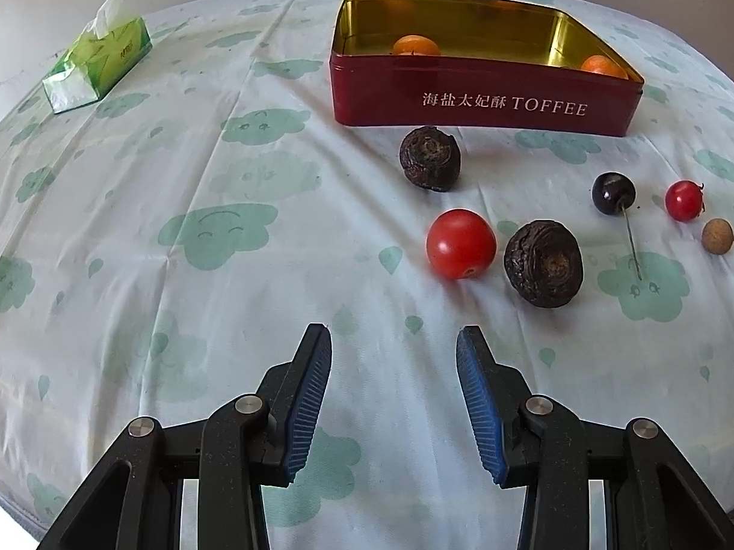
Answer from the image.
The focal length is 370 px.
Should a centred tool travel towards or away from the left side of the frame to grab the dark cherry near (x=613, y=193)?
away from
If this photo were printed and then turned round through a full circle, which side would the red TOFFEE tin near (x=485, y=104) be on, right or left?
right
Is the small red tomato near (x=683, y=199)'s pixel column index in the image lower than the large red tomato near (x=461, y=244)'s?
no
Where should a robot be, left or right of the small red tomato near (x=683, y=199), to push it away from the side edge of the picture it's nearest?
right
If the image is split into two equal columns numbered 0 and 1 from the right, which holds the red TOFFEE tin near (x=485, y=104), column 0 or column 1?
column 0
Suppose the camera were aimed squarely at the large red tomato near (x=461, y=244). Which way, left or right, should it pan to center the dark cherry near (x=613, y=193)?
right
